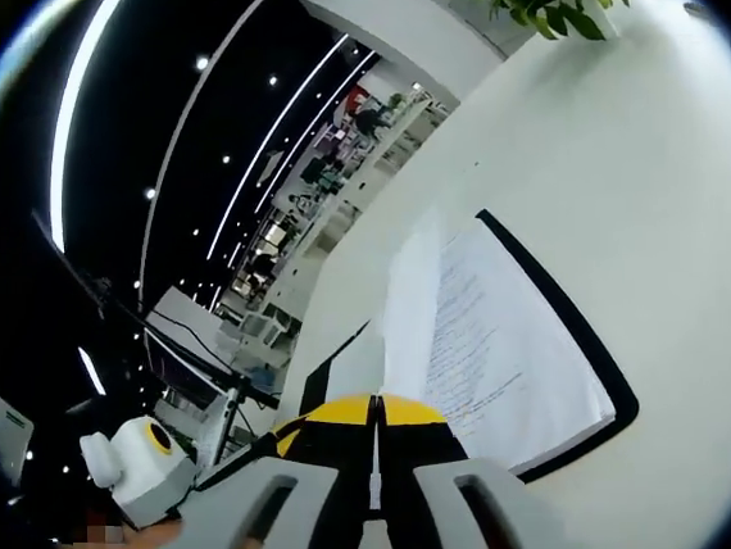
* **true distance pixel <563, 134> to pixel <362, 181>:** 2.20 meters
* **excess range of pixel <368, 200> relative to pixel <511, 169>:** 2.07 meters
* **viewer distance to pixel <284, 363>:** 3.46 meters
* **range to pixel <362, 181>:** 2.35 meters
